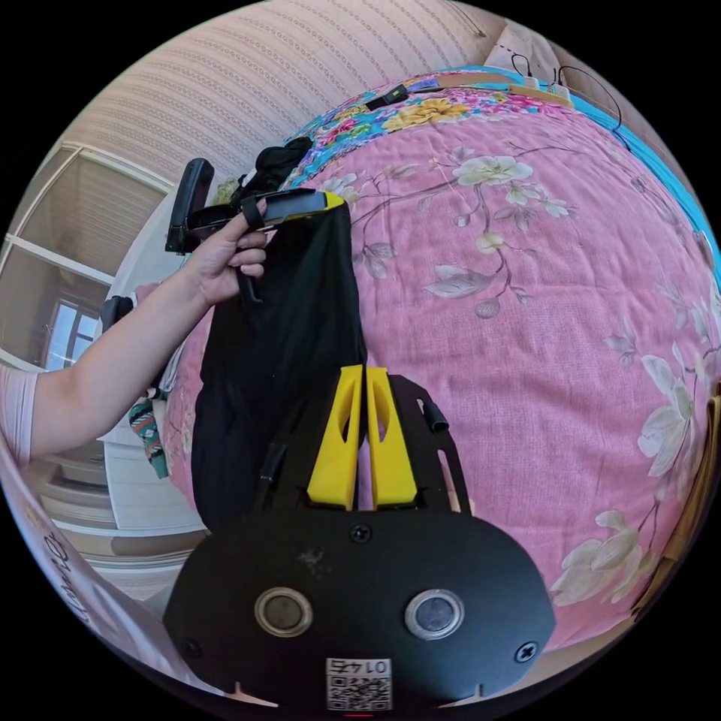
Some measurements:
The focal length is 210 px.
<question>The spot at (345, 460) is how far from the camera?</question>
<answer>6.8 centimetres</answer>
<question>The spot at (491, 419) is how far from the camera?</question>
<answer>12.8 centimetres</answer>
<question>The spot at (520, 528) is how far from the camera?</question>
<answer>9.8 centimetres</answer>
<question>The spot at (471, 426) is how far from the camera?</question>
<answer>13.5 centimetres</answer>
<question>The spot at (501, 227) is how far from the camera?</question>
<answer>14.6 centimetres</answer>
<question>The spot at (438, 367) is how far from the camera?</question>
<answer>15.8 centimetres</answer>
